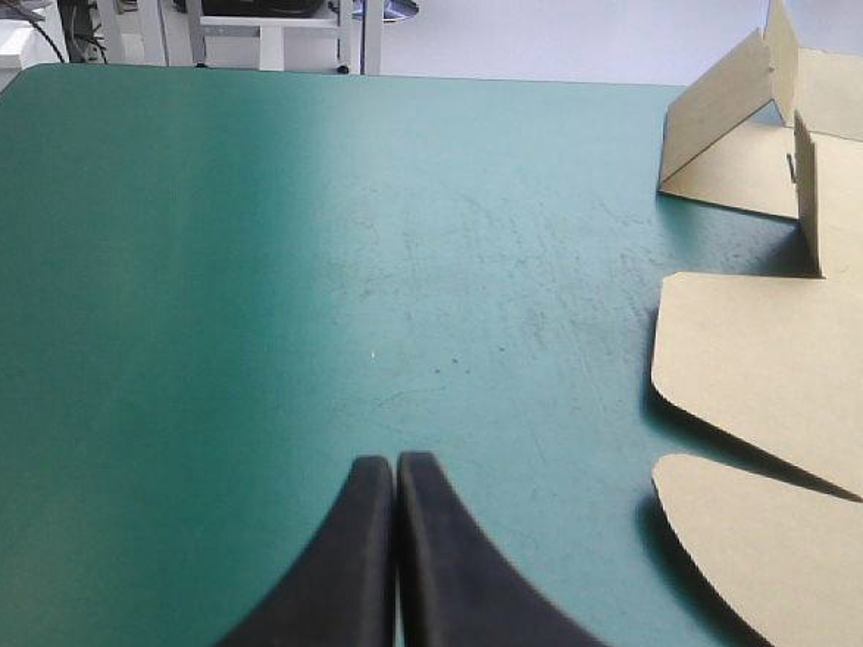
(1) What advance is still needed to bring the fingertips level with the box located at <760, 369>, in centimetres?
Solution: 27.8
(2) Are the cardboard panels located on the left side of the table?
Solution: No, the cardboard panels are on the right side of the table.
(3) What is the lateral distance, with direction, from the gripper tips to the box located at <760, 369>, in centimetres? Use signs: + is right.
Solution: 21.4
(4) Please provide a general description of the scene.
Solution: A green tabletop fills most of the view, with tan cardboard panels and upright flaps along its right side. Two dark gripper fingers extend into the view from the bottom edge. Behind the table, part of a white frame and some dark equipment can be seen.
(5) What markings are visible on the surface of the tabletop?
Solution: Small specks and faint scuffs
